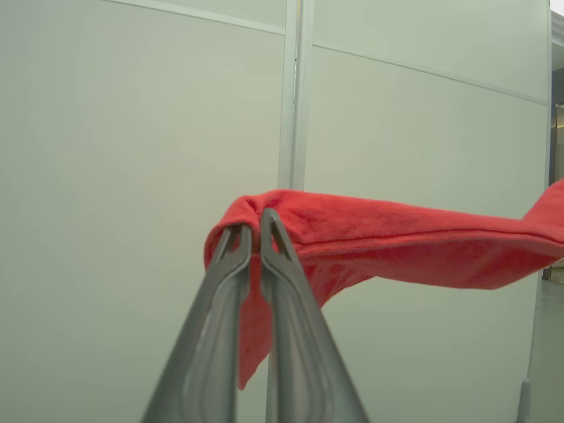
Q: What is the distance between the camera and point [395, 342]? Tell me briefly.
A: Somewhere near 0.644m.
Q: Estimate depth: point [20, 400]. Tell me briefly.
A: Maybe 0.367m.
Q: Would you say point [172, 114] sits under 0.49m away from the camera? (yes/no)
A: yes
